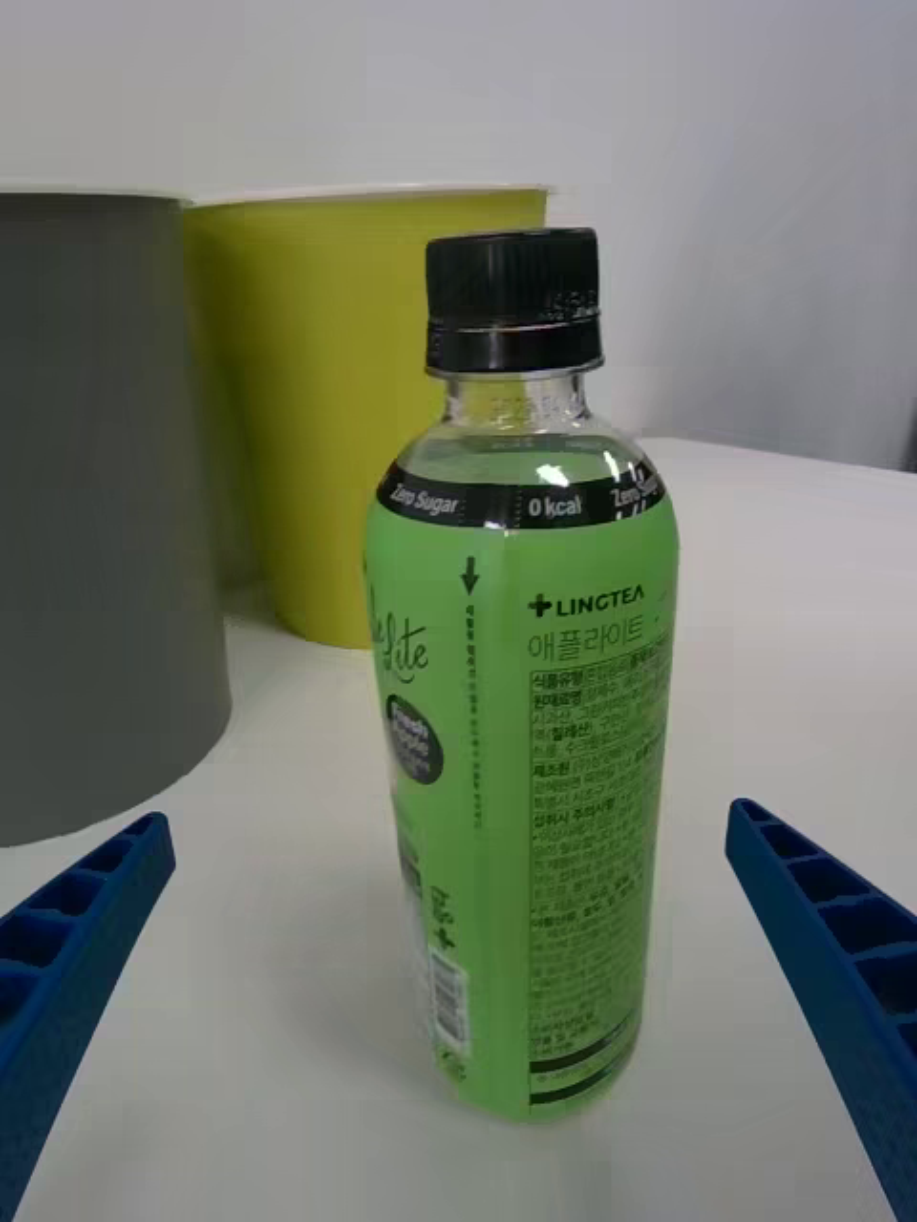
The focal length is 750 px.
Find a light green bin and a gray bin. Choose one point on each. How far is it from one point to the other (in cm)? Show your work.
Light green bin: at (365, 403), depth ≈ 36.1 cm
Gray bin: at (98, 518), depth ≈ 26.2 cm
Gap in the image plane ≈ 10.6 cm
Depth gap = 36.1 - 26.2 = 9.9 cm
Distance = √(gap in the image plane² + depth gap²) = √(10.6² + 9.9²) = 14.5 cm
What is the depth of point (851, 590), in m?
0.48
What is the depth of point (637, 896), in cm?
17.0
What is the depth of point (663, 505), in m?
0.14
